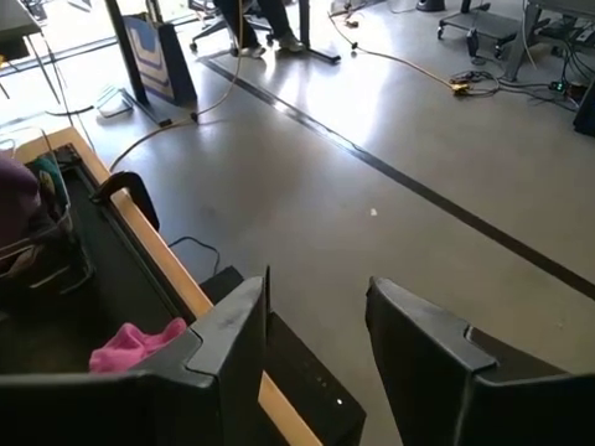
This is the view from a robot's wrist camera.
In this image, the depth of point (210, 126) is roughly 245.3 centimetres.
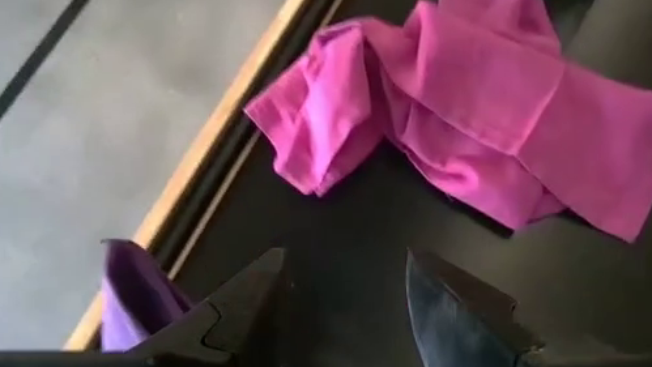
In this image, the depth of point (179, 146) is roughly 136.1 centimetres.
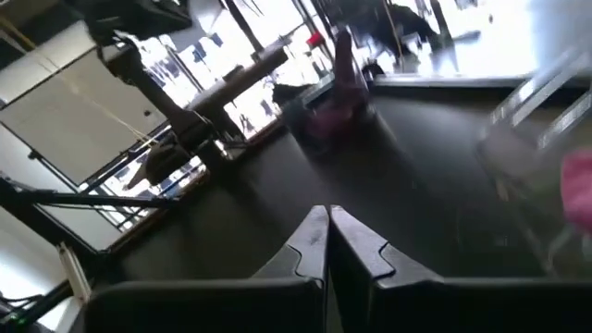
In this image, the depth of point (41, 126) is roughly 277.9 centimetres.
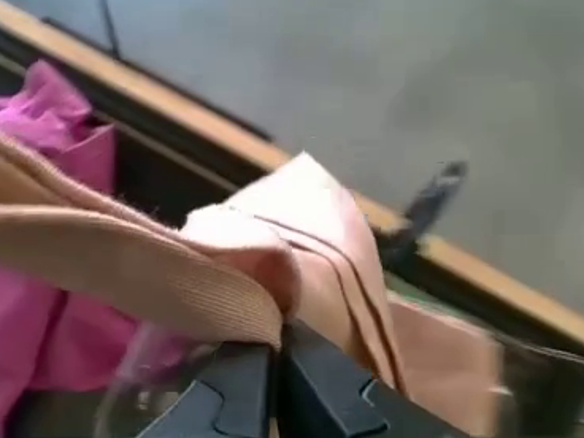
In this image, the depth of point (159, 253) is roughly 9.3 centimetres.
